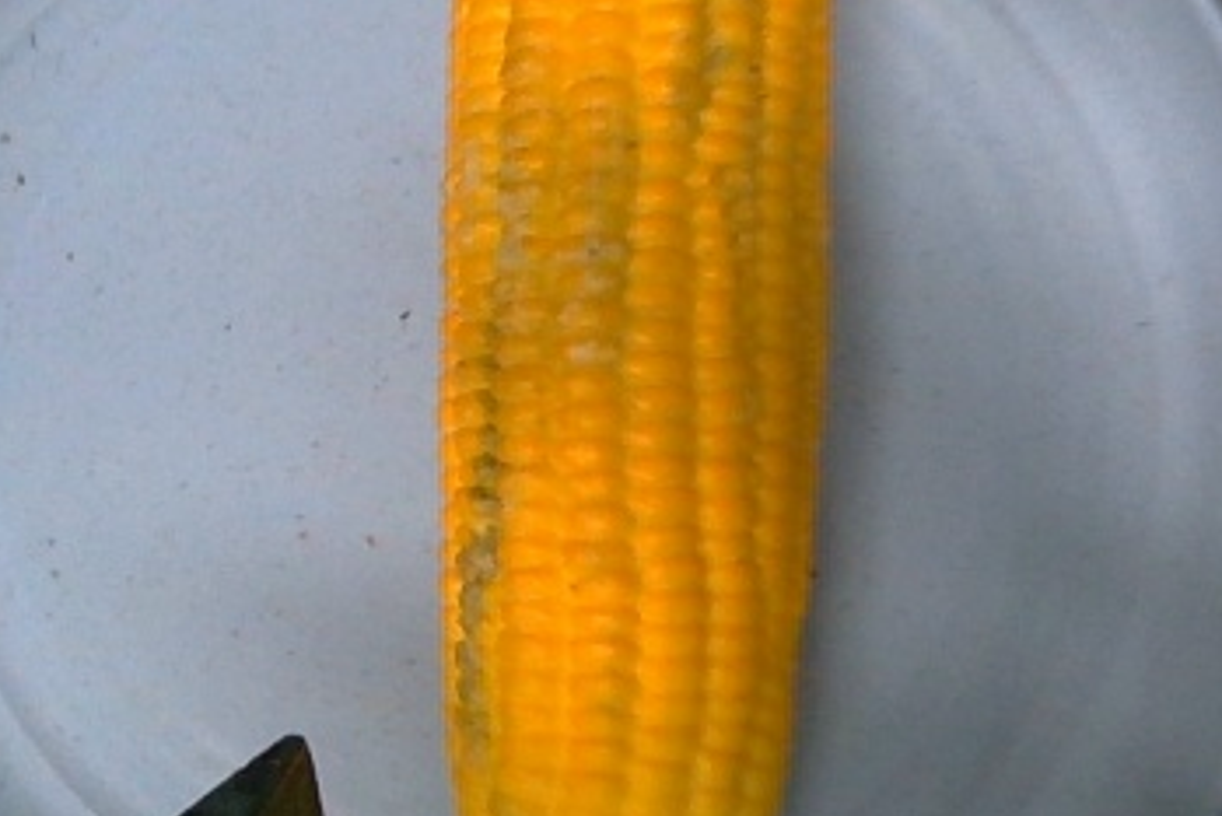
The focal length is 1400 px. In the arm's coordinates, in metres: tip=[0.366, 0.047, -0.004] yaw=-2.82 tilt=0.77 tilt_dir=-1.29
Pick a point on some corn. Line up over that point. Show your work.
Corn: pixel (639, 8)
Spot straight below the gripper: (794, 788)
Gap right in the picture ≈ -0.020 m
Gap up in the picture ≈ 0.085 m
Picture right, in the arm's axes = (cos(yaw), sin(yaw)) = (cos(-2.82), sin(-2.82)) = (-0.949, -0.316)
Picture up, in the arm's axes = (-sin(yaw), cos(yaw)) = (0.316, -0.949)
Move = gap right × picture right + gap up × picture up = -0.020 × (-0.949, -0.316) + 0.085 × (0.316, -0.949) = (0.046, -0.074) m
Goal = tip + move = (0.366, 0.047) + (0.046, -0.074) = (0.412, -0.027) m
Length of the move = √(0.046² + (-0.074)²) = 0.087 m
Lined up already (within 0.02 m)? 0.087 ≥ 0.02, so no
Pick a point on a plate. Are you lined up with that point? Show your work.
Plate: pixel (40, 113)
Spot straight below the gripper: (794, 788)
Gap right in the picture ≈ -0.107 m
Gap up in the picture ≈ 0.093 m
Picture right, in the arm's axes = (cos(yaw), sin(yaw)) = (cos(-2.82), sin(-2.82)) = (-0.949, -0.316)
Picture up, in the arm's axes = (-sin(yaw), cos(yaw)) = (0.316, -0.949)
Move = gap right × picture right + gap up × picture up = -0.107 × (-0.949, -0.316) + 0.093 × (0.316, -0.949) = (0.131, -0.054) m
Goal = tip + move = (0.366, 0.047) + (0.131, -0.054) = (0.497, -0.007) m
Length of the move = √(0.131² + (-0.054)²) = 0.142 m
Lined up (within 0.02 m)? 0.142 ≥ 0.02, so no
